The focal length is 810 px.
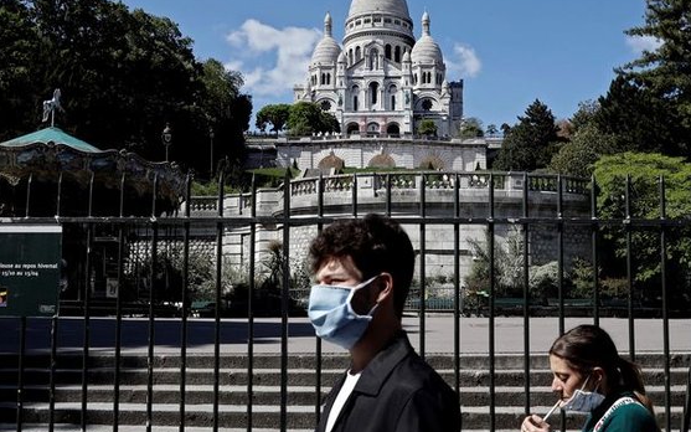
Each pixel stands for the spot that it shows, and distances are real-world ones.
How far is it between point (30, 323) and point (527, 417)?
13238mm

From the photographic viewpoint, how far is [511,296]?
25.6m

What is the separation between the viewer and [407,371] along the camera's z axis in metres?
1.91

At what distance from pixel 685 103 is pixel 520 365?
4106 centimetres

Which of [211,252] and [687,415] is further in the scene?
[211,252]

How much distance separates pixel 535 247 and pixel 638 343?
23.6m

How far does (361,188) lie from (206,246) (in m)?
9.67

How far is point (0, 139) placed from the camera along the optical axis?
118ft

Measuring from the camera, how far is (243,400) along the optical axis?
7.32m

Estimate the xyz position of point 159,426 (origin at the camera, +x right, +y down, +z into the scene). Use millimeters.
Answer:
(-1628, 1844, 7055)

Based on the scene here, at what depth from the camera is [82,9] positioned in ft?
150

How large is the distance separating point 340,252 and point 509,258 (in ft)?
87.7

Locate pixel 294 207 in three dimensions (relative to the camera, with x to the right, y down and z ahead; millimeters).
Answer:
(-2025, -303, 32597)

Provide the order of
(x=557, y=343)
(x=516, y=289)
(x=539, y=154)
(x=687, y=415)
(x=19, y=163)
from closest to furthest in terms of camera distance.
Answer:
1. (x=557, y=343)
2. (x=687, y=415)
3. (x=19, y=163)
4. (x=516, y=289)
5. (x=539, y=154)

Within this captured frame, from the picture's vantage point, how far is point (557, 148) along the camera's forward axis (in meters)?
64.4

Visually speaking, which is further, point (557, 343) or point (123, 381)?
point (123, 381)

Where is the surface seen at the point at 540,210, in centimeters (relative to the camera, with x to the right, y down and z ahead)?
(787, -21, 3262)

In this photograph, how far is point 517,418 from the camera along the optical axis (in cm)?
689

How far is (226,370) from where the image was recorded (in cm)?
798

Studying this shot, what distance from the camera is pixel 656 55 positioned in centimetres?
4701

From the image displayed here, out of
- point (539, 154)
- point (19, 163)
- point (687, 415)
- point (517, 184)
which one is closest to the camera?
point (687, 415)

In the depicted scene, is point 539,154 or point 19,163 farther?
point 539,154

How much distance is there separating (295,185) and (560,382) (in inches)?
1224
